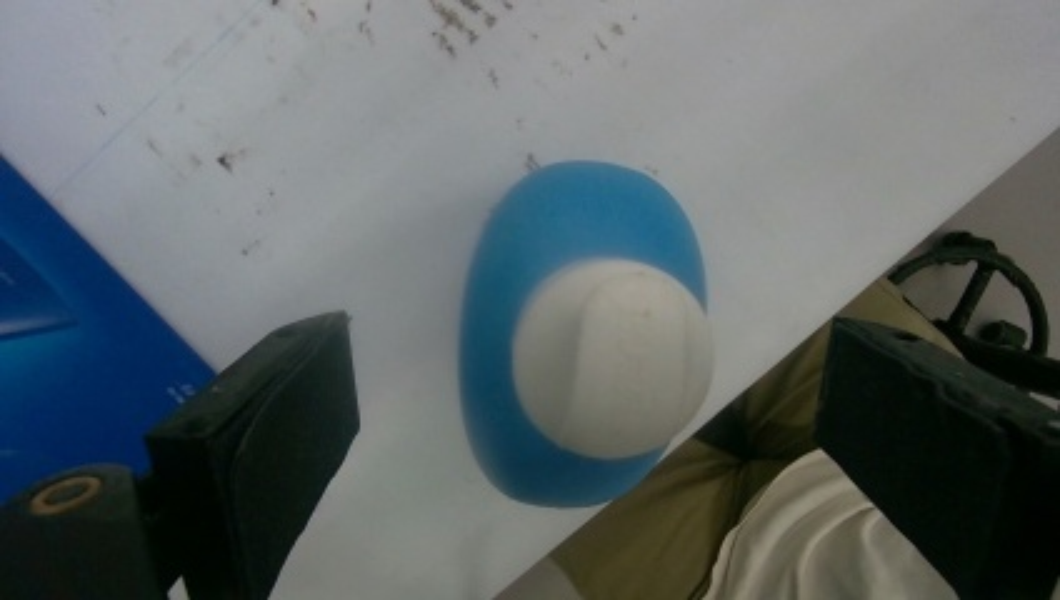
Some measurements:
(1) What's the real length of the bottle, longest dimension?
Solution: approximately 73 mm
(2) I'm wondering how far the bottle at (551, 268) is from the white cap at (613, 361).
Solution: approximately 22 mm
